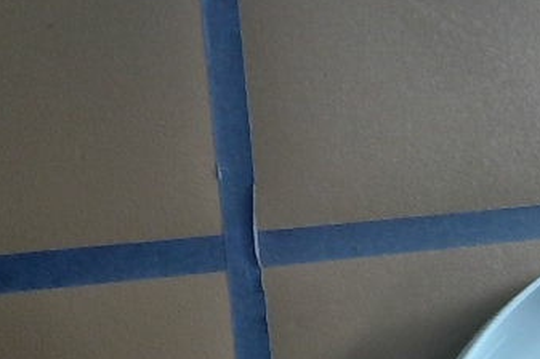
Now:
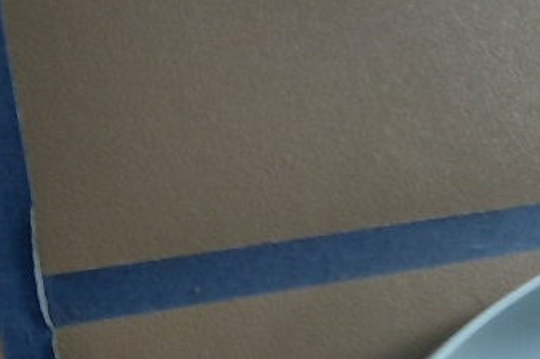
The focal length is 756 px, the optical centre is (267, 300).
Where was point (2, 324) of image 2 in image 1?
[229, 263]
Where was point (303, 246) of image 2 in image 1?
[431, 221]
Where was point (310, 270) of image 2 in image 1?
[435, 238]
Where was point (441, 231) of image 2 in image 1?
[526, 216]
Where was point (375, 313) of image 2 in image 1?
[478, 271]
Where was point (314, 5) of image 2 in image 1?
[447, 54]
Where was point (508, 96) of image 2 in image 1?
out of view
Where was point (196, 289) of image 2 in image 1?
[357, 246]
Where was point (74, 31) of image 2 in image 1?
[288, 66]
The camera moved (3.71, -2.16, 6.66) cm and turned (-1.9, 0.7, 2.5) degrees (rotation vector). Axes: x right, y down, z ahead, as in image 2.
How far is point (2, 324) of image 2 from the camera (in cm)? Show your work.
Match in image 1: (229, 263)
Lens distortion: small
Corrected for the turn = (229, 263) rotated by (1.9, -0.7, -2.5) degrees = (218, 240)
Shift in x = 218 − 2 = 216 px
Pixels from centre = 218 − 267 = -49 px
Depth = (focal length × move right − pixels from centre × move ahead) ÷ shift = (756 × 3.71 − (-49) × 6.66) ÷ 216 = (2804.76 − (-326.34)) ÷ 216 = 3131.1 ÷ 216 = 14.5 cm
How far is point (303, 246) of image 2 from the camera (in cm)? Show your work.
Match in image 1: (431, 221)
Lens distortion: small
Corrected for the turn = (431, 221) rotated by (1.9, -0.7, -2.5) degrees = (418, 189)
Shift in x = 418 − 303 = 115 px
Pixels from centre = 418 − 267 = 151 px
Depth = (focal length × move right − pixels from centre × move ahead) ÷ shift = (756 × 3.71 − 151 × 6.66) ÷ 115 = (2804.76 − 1005.66) ÷ 115 = 1799.1 ÷ 115 = 15.6 cm
